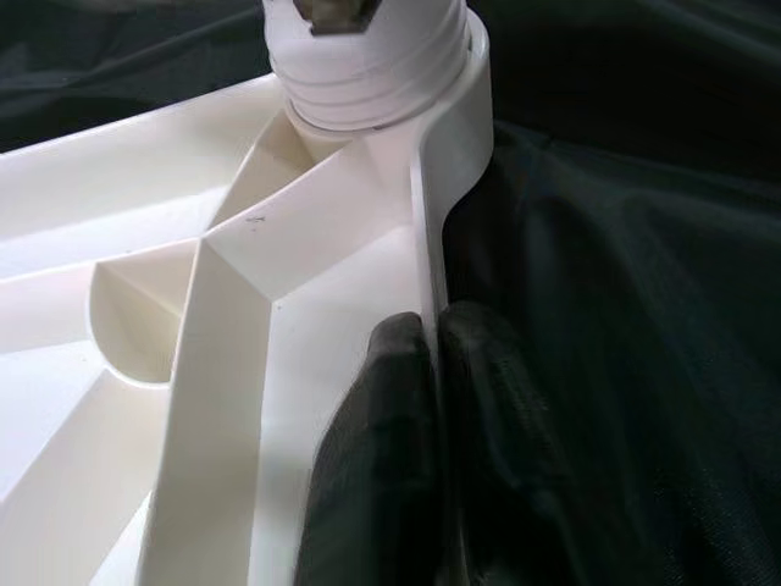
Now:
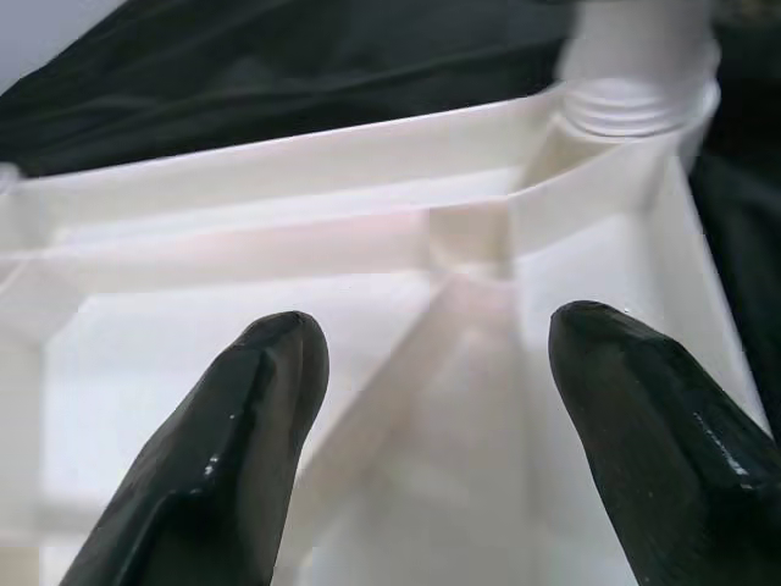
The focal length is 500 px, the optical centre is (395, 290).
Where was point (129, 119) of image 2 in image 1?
out of view
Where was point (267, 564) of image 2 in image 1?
on the gripper
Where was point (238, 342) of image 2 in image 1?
on the gripper
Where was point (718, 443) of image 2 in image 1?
on the gripper
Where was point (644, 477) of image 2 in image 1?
on the gripper
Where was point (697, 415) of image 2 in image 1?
on the gripper
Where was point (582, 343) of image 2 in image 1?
on the gripper
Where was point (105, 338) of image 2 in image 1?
out of view
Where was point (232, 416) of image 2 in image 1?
on the gripper
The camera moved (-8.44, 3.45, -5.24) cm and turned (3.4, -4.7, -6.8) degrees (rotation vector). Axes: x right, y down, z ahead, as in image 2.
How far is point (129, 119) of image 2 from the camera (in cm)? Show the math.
Match in image 1: out of view, so can't triangulate
Depth ≈ 26.4 cm
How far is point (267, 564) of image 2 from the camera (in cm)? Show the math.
Match in image 1: it moves with the camera, so can't triangulate
Depth ≈ 6.9 cm
